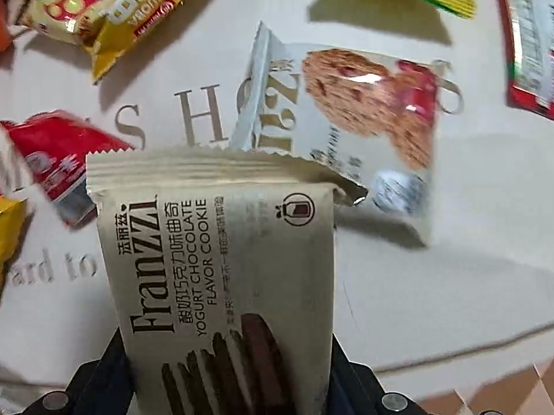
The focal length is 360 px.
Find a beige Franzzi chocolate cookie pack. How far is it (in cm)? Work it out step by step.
Location: (221, 286)
Edges: (116, 315), (333, 316)
Apparent size = sqrt((333 - 116)**2 + (316 - 315)**2) = 217 px
True size ~ 5.2 cm
Distance = focal length * true size / apparent size = 360 * 5.2 / 217 = 8.6 cm
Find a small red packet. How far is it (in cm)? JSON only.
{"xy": [58, 170], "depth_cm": 13.0}
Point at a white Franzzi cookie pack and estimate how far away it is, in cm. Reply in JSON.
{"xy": [349, 124], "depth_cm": 12.4}
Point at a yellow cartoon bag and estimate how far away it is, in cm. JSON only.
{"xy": [116, 2], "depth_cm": 13.1}
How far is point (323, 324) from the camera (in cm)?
7.9
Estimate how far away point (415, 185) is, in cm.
12.2
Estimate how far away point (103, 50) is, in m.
0.133
